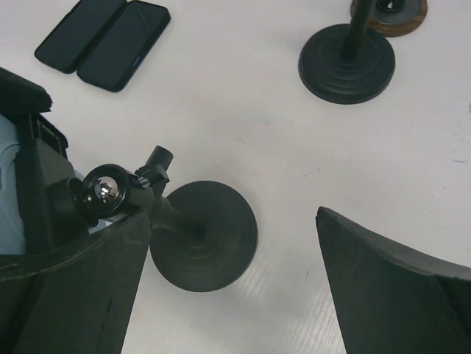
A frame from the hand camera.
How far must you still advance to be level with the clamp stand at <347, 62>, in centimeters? 23.7 cm
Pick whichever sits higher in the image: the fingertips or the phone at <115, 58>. the phone at <115, 58>
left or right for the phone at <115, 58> left
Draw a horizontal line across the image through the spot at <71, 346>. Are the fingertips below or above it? above
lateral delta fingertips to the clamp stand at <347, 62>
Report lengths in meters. right by 0.131 m
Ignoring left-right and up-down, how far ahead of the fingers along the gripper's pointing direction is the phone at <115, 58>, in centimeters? 29.5 cm
